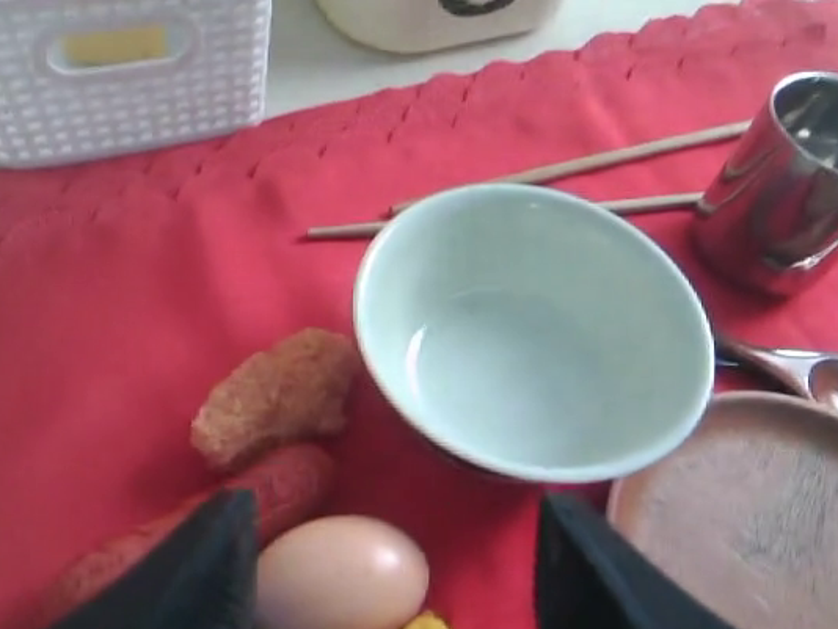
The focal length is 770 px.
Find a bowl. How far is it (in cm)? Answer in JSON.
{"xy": [534, 328], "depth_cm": 32.3}
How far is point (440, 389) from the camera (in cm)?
30.1
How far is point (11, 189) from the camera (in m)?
0.340
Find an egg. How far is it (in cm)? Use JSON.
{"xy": [339, 582], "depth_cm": 22.7}
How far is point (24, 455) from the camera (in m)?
0.275
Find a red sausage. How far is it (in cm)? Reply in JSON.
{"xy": [294, 480], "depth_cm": 25.4}
